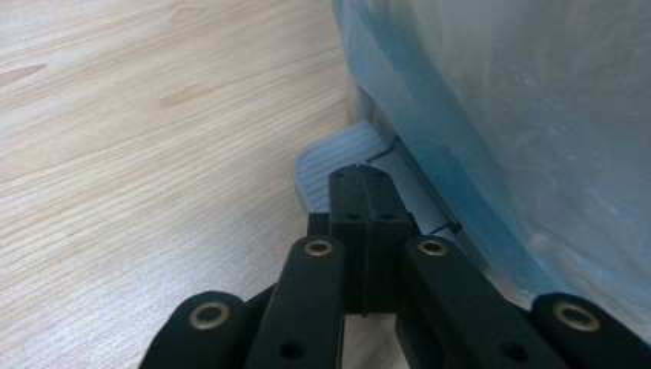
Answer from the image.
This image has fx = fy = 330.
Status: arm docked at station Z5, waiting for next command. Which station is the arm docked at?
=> Z5
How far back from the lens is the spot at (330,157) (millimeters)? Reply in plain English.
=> I'd estimate 122 mm.
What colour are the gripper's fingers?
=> Black
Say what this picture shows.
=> A black robot gripper is close to a grey ridged piece that sticks out from beneath a pale, blue-edged plastic-like covering on a wood-grain surface.
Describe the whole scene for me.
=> A black gripper reaches in from the bottom of the view over a light surface with a wood grain pattern. Just beyond its fingertips is a grey, ridged piece with a rounded corner. On the right, a whitish, translucent sheet with a blue band along its edge covers something.
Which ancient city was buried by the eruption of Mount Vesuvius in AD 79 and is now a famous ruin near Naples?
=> Pompeii
